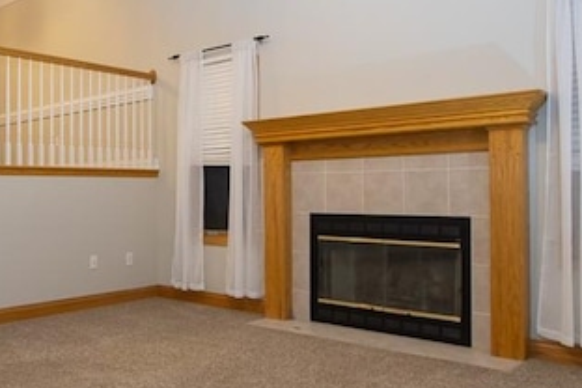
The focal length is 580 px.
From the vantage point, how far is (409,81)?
408cm

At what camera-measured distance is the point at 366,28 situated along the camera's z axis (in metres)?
4.26

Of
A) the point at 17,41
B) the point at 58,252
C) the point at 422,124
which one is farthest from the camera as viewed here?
the point at 17,41

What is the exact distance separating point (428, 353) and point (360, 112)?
5.22 feet

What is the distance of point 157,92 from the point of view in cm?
554

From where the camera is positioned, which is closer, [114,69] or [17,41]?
[114,69]

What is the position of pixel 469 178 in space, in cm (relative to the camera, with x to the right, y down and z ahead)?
(108, -9, 382)

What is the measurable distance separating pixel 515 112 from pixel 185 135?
2.71m

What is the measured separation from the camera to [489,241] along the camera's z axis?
3683 millimetres

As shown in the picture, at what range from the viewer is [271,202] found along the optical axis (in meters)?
4.52

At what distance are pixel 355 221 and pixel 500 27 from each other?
153cm

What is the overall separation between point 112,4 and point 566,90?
445 cm

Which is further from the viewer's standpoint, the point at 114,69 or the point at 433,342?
the point at 114,69

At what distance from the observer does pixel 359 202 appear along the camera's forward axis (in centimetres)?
424

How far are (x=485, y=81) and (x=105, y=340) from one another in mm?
2910

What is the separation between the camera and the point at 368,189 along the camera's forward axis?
420 centimetres

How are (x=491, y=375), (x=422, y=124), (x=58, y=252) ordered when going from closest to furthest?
(x=491, y=375) < (x=422, y=124) < (x=58, y=252)

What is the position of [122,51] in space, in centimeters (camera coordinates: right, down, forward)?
(-176, -148, 586)

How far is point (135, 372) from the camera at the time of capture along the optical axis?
3.00 metres

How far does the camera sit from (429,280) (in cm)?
400

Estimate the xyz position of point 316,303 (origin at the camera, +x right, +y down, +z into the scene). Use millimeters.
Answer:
(172, 830, 4430)

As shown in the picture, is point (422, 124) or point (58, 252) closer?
point (422, 124)

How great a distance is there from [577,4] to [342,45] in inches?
58.7
